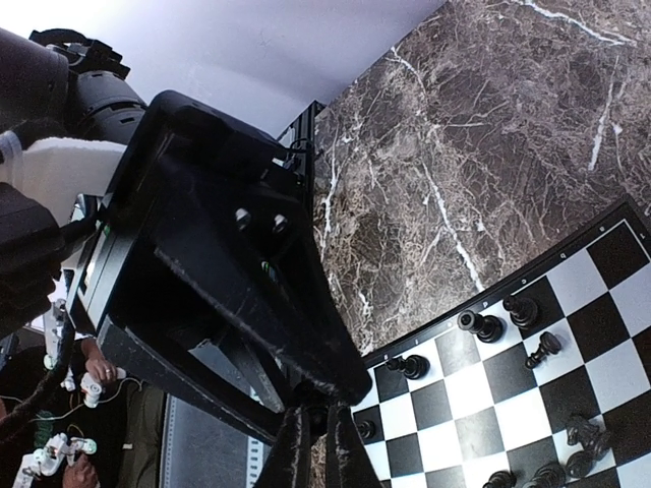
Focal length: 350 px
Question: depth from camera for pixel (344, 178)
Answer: 452 millimetres

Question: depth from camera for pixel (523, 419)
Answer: 166 millimetres

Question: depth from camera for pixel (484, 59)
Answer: 314 millimetres

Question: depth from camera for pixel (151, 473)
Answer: 705 millimetres

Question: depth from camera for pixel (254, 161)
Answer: 122 millimetres

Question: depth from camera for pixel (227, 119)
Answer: 111 millimetres

